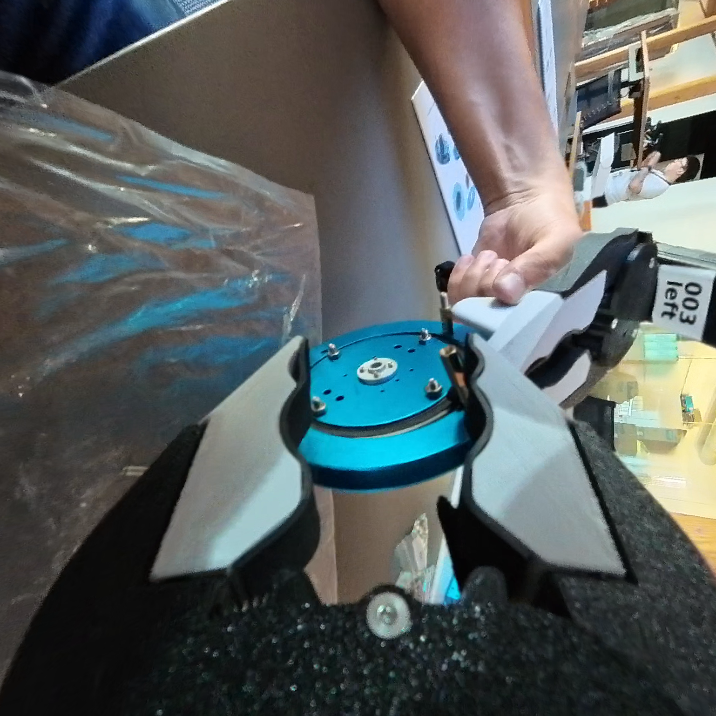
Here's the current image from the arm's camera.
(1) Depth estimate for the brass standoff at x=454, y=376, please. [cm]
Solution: 12.7
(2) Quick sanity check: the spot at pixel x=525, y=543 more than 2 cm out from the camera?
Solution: Yes
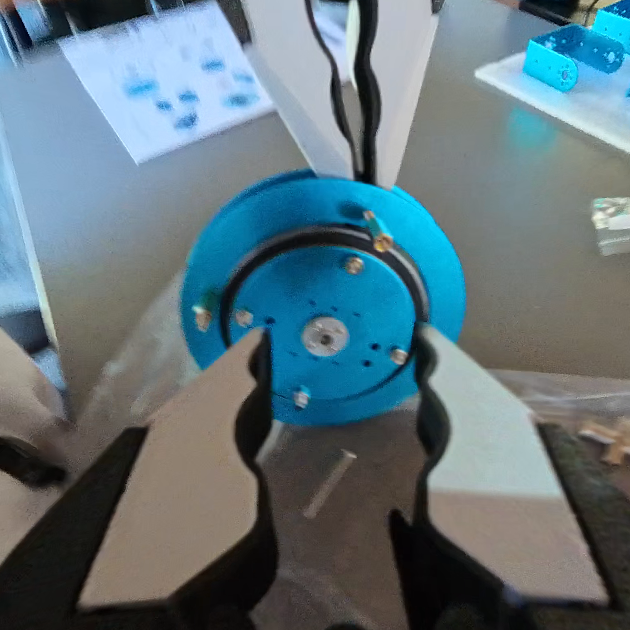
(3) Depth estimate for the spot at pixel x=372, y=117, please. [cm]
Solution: 15.8
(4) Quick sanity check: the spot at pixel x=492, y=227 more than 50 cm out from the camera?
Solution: No
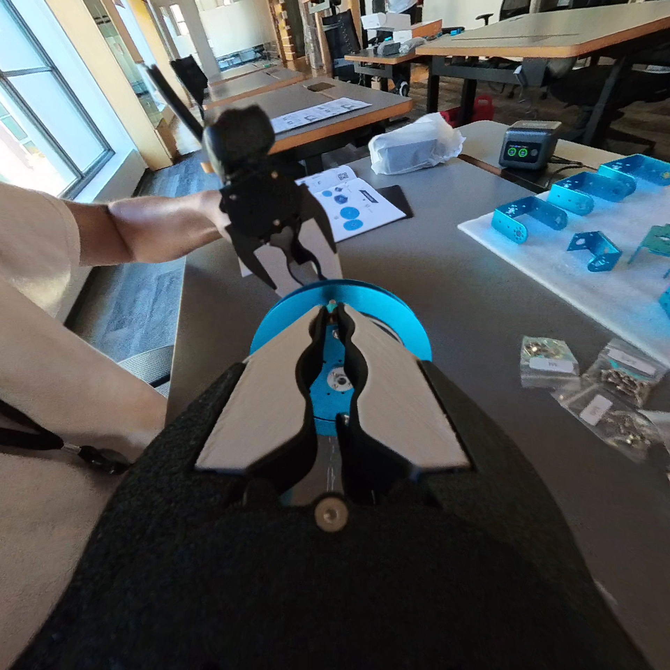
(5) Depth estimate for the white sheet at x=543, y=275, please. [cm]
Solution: 32.1
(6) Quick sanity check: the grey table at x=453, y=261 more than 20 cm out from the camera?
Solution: Yes
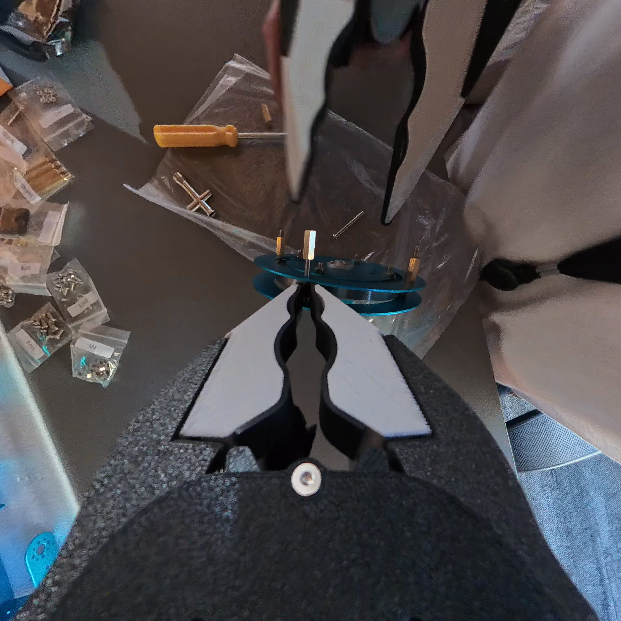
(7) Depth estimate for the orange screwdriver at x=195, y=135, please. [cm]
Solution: 22.4
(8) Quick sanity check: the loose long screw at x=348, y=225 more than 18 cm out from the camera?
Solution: Yes
